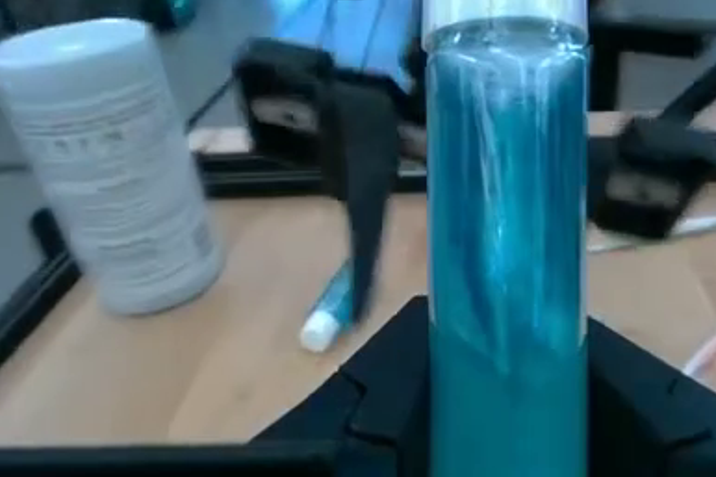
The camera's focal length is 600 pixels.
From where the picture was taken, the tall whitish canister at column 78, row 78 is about 0.385 m away.
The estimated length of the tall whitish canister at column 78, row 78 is 0.220 m.
